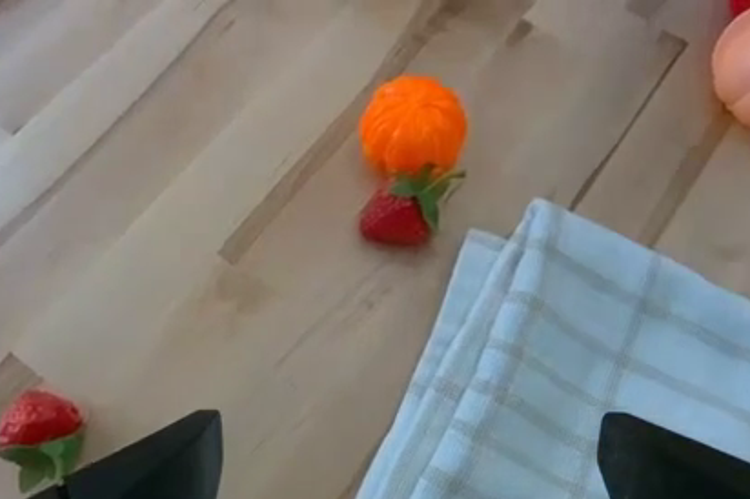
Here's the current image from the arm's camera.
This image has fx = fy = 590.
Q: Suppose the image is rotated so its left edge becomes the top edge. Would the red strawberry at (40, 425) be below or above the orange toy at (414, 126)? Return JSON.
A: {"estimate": "above"}
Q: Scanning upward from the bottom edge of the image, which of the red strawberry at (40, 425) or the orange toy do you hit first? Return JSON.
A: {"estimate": "the red strawberry"}
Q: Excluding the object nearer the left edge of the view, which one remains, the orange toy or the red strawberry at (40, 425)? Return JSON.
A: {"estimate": "the orange toy"}
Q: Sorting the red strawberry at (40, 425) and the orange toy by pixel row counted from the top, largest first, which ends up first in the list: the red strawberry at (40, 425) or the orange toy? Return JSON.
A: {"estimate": "the red strawberry"}
